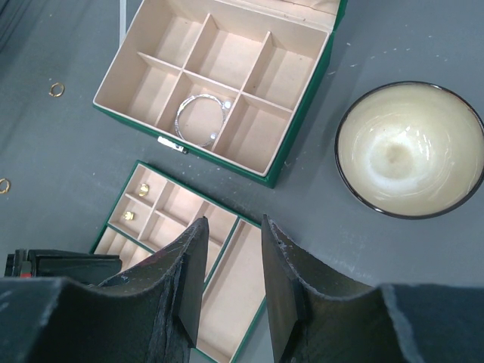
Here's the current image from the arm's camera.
To push the cream bowl seen at (409, 147) aside, should the gripper travel along the right or left part of the frame?
Options: left | right
right
Which way should a virtual pan shift the view, left or right, so that the cream bowl seen at (409, 147) drifts toward the edge?
Options: right | left
left
